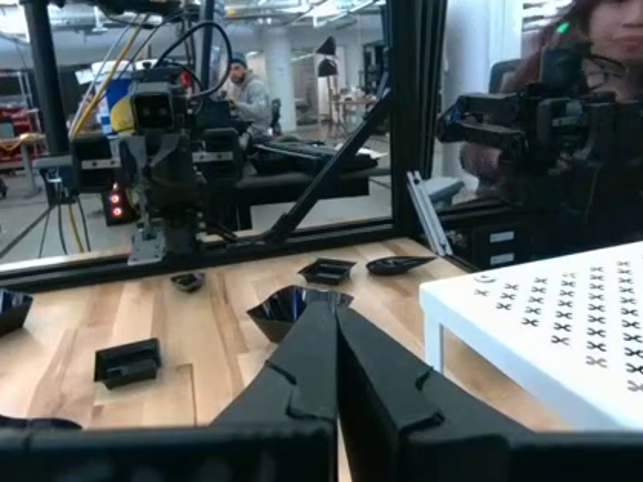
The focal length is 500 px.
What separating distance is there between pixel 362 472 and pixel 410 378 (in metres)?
0.022

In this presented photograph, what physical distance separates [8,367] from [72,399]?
0.274 ft

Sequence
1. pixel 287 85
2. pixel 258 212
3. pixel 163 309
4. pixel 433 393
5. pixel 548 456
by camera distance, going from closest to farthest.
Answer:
1. pixel 548 456
2. pixel 433 393
3. pixel 163 309
4. pixel 258 212
5. pixel 287 85

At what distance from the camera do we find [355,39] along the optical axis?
3.535m

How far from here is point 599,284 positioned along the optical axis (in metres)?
0.222

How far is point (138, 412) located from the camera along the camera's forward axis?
0.335m

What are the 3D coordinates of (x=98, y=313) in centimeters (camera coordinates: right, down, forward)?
(-21.4, 7.0, 46.4)

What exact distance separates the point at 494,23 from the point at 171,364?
3.090 metres

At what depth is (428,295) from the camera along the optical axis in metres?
0.229

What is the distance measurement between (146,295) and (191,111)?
0.712 ft

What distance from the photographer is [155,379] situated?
368 mm

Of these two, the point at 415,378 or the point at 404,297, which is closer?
the point at 415,378

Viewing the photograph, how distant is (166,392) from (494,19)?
10.235 ft

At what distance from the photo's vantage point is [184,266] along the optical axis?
0.575 metres

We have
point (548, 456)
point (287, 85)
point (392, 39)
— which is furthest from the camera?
point (287, 85)

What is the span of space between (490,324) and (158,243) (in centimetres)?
48.0

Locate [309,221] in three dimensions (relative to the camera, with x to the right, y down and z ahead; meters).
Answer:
(-0.019, -0.027, 0.701)

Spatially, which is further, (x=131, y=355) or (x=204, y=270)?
(x=204, y=270)

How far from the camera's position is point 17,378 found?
0.373m

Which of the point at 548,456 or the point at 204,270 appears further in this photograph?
the point at 204,270

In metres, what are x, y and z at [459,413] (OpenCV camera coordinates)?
(0.017, 0.022, 0.063)

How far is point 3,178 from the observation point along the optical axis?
12.064ft

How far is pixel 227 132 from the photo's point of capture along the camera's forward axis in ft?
1.933
